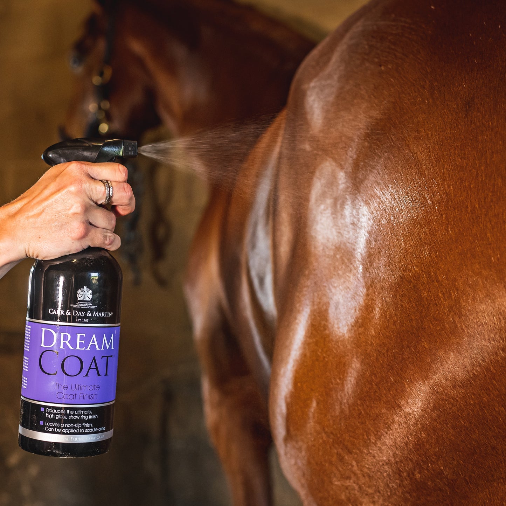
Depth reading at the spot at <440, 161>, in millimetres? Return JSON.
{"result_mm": 622}
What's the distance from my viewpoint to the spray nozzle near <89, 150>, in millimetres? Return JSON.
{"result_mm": 706}
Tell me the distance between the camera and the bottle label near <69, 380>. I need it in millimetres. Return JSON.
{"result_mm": 687}
